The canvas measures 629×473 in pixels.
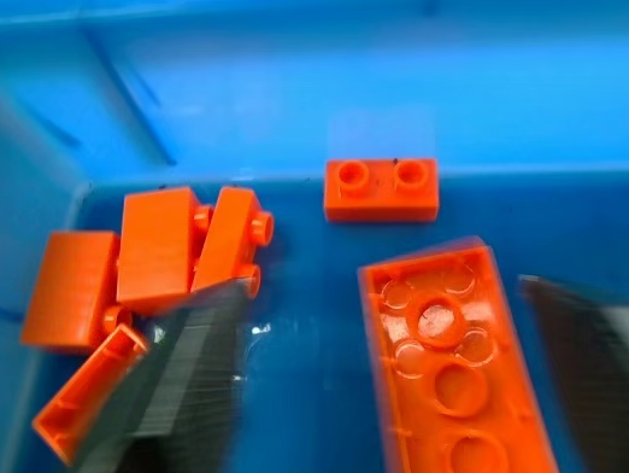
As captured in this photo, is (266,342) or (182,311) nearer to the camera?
(182,311)

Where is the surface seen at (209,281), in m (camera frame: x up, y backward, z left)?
(-0.013, -0.140, 0.031)

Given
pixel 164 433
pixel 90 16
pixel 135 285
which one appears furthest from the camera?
pixel 135 285

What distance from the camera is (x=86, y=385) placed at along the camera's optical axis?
5.24 inches

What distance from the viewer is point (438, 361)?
0.117 meters

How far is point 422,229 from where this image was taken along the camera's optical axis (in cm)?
15.4

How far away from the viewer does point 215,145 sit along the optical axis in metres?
0.159

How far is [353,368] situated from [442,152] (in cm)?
7.7

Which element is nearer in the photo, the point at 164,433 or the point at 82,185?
the point at 164,433

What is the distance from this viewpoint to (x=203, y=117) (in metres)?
0.147

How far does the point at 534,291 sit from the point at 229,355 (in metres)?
0.061

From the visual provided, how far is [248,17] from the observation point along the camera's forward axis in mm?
112

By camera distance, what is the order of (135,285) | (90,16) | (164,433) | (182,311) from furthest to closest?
(135,285) → (90,16) → (182,311) → (164,433)

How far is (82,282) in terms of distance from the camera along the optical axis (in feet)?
0.478

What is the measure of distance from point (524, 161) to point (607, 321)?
0.097 m

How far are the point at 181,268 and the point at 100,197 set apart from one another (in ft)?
0.190

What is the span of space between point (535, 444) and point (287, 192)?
10.7 centimetres

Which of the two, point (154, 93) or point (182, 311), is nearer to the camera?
point (182, 311)

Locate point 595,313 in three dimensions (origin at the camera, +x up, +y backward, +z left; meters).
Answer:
(-0.012, -0.075, -0.045)

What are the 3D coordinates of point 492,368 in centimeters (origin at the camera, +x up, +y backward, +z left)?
(-3.2, -11.4, -4.3)

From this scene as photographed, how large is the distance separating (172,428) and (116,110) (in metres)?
0.113

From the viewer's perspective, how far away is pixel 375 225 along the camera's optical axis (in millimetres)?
158

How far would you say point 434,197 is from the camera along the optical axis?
0.488 ft
